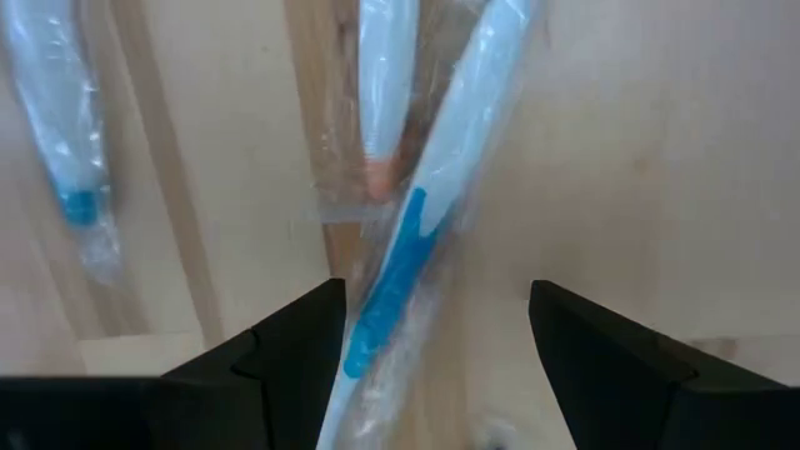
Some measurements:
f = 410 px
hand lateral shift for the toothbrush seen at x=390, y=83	1.2 centimetres to the left
